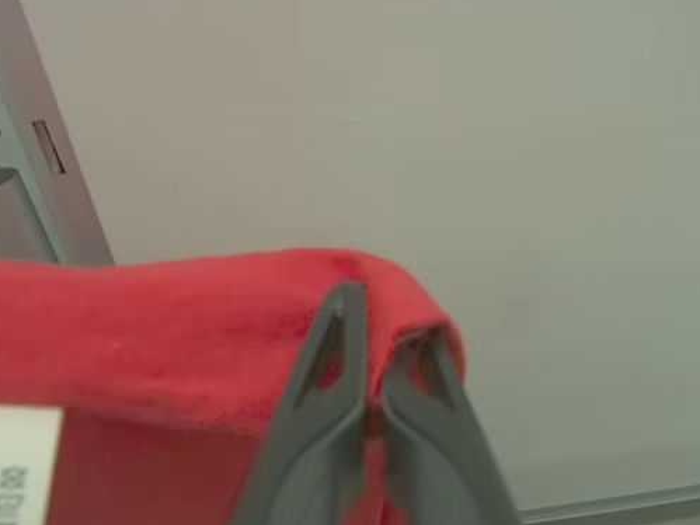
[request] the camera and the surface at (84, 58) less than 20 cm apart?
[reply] no
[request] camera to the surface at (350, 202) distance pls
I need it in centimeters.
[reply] ~45.3 cm
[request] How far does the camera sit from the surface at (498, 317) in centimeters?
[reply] ~50.5 cm
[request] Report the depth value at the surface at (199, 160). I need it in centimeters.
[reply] ~43.3 cm
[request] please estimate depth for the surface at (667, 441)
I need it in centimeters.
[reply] ~57.6 cm
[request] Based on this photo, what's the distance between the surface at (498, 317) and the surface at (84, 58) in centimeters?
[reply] ~32.4 cm
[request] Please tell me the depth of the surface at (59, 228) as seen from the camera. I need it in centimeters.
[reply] ~45.1 cm
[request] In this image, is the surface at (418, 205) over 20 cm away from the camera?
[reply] yes
